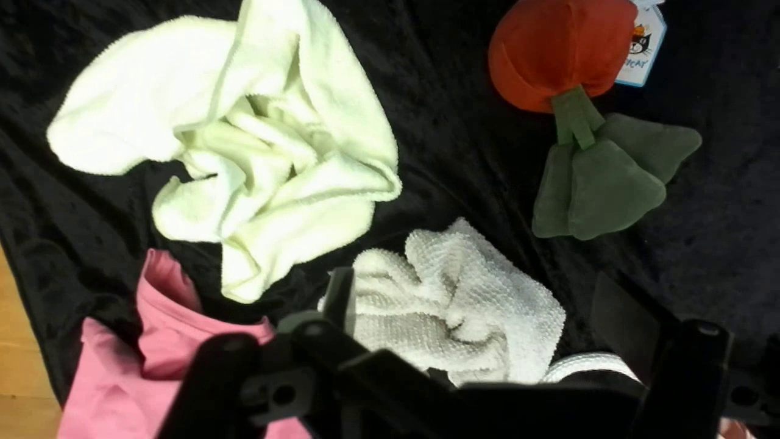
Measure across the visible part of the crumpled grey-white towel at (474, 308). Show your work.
True size ≈ 16.6 cm
Endpoints: (355, 259), (557, 343)
Size in the image = √((557 − 355)² + (343 − 259)²) = 219 px
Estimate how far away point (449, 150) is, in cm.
34.0
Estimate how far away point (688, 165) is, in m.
0.32
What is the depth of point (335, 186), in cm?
30.9
